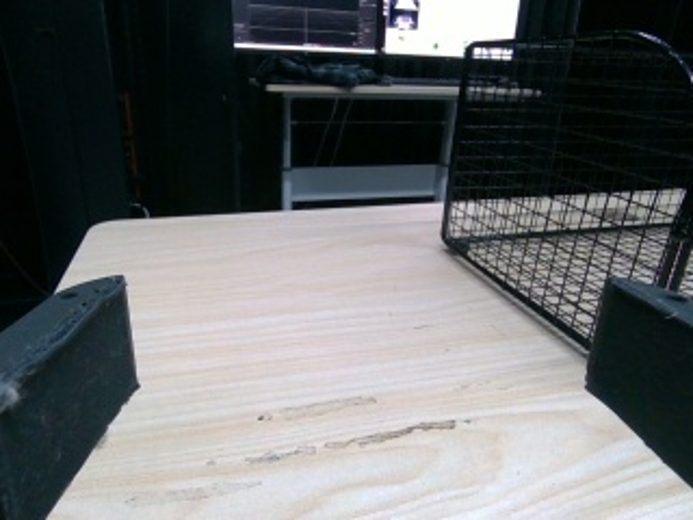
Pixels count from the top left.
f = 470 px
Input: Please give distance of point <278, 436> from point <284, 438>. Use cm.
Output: 0.3 cm
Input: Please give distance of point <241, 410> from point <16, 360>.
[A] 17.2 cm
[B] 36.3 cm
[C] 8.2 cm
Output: A
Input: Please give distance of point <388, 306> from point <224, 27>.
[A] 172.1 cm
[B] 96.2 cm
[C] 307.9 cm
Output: A
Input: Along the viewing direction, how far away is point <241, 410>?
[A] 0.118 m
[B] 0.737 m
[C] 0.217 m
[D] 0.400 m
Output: C
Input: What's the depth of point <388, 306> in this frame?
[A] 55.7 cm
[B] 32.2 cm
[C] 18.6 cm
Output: B
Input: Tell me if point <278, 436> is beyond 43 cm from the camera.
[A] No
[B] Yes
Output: A
